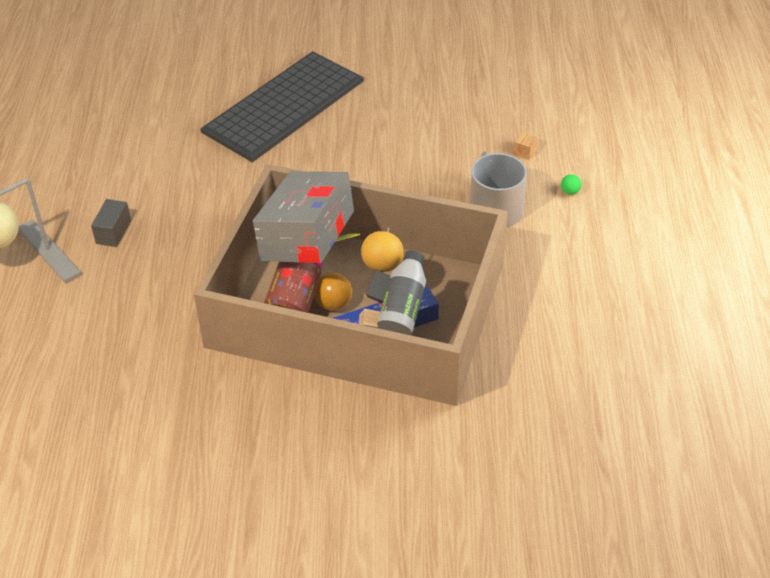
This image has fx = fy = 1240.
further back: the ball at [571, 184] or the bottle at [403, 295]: ball
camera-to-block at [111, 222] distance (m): 2.02
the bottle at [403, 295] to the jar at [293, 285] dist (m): 0.18
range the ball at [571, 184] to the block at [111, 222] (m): 0.77
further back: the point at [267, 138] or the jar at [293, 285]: point at [267, 138]
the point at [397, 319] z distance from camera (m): 1.78
